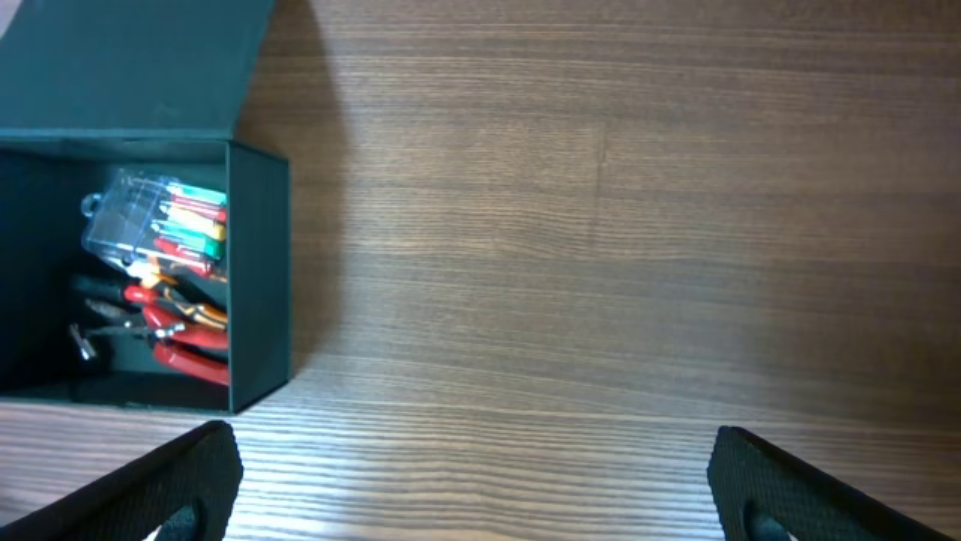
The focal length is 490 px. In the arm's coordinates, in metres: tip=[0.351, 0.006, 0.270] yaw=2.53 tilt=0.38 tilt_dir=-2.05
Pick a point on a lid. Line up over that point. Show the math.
Lid: pixel (125, 68)
Going straight down, the gripper lands at: (497, 296)
Offset right in the image ≈ -0.255 m
Offset up in the image ≈ 0.160 m
Image right, in the arm's axes = (cos(yaw), sin(yaw)) = (cos(2.53), sin(2.53)) = (-0.819, 0.574)
Image up, in the arm's axes = (-sin(yaw), cos(yaw)) = (-0.574, -0.819)
Move = offset right × image right + offset up × image up = -0.255 × (-0.819, 0.574) + 0.160 × (-0.574, -0.819) = (0.117, -0.277) m
Target = tip + move = (0.351, 0.006) + (0.117, -0.277) = (0.468, -0.271) m
Length of the move = √(0.117² + (-0.277)²) = 0.301 m
Lined up before moving (within 0.02 m)? 0.301 ≥ 0.02, so no
